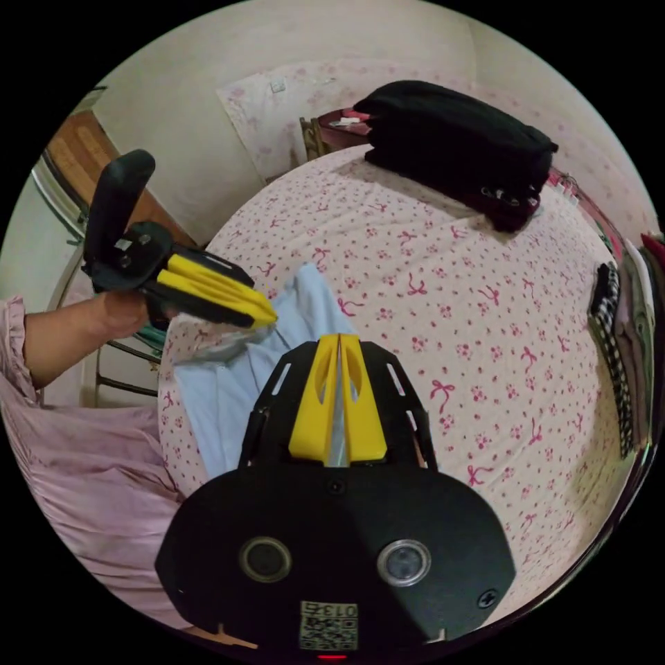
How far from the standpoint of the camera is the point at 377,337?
0.201 metres

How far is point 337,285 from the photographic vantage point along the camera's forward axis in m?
0.234

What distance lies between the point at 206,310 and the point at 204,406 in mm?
154

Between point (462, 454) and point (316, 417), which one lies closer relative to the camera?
point (316, 417)

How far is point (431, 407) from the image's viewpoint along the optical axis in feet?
0.545

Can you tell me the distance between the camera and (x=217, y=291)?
5.01 inches

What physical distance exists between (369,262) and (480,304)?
0.150 meters

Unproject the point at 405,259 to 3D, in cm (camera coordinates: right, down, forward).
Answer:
(9.4, -10.3, 23.2)

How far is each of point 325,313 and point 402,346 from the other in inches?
3.71

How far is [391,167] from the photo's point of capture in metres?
0.317

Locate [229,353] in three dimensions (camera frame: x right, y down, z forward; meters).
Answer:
(-0.132, 0.020, 0.224)

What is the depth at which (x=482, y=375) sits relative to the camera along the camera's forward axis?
166 millimetres

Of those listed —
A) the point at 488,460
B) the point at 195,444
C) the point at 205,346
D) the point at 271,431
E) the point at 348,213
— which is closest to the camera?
the point at 271,431

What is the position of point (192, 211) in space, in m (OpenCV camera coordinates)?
(-1.212, -1.085, 1.189)

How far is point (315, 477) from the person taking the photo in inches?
1.84

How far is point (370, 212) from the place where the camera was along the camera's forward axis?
0.278 metres

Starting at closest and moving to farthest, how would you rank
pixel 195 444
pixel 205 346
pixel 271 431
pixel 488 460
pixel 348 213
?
1. pixel 271 431
2. pixel 488 460
3. pixel 195 444
4. pixel 205 346
5. pixel 348 213

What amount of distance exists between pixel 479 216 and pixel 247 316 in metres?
0.392

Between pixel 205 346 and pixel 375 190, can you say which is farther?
pixel 375 190

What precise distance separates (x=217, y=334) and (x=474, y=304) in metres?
0.335

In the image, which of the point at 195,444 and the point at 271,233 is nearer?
the point at 195,444

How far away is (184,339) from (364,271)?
287 mm

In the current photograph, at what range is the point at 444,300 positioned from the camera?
0.203m
